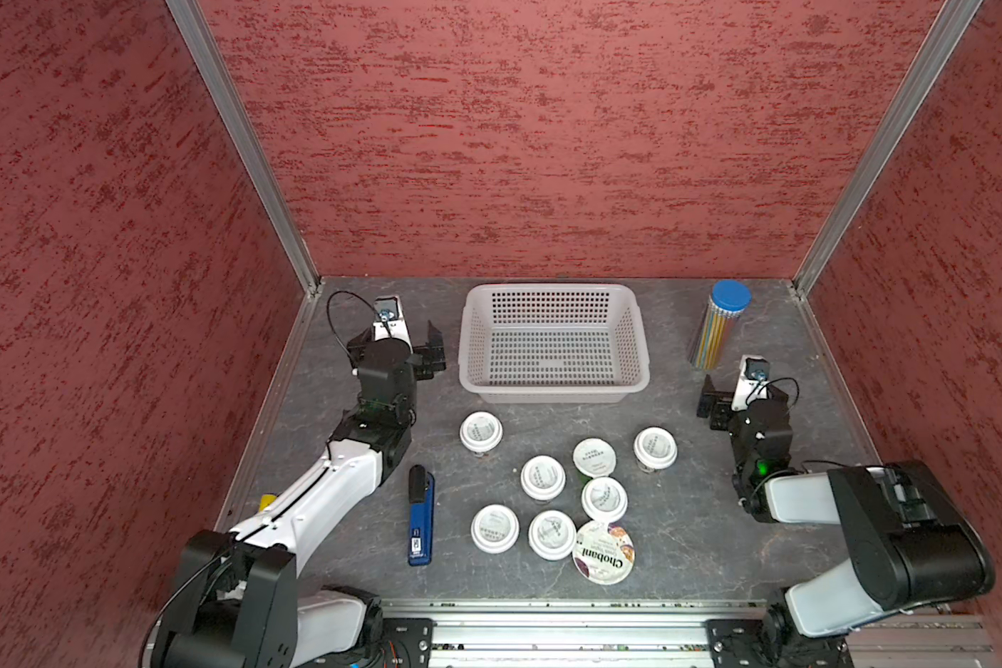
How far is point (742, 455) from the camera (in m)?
0.77
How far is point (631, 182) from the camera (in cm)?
106.2
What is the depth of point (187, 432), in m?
0.83
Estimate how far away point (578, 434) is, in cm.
98.0
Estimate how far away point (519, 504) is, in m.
0.90
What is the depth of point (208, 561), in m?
0.42
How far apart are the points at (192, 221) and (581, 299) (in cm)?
71.6
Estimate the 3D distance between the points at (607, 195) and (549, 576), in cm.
73.8
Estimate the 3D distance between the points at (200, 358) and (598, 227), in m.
0.81
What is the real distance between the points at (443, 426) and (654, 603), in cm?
47.3
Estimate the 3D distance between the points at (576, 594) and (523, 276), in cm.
71.0
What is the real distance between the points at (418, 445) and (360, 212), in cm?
52.4
